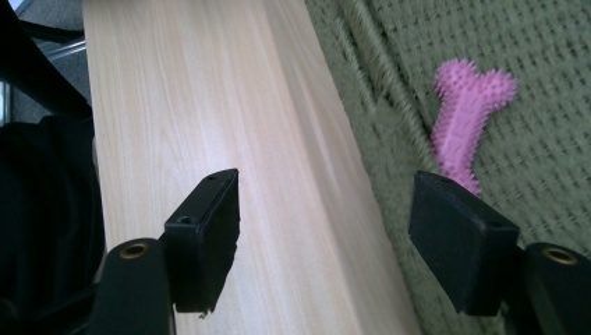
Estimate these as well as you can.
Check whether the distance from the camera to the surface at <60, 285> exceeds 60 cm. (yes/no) no
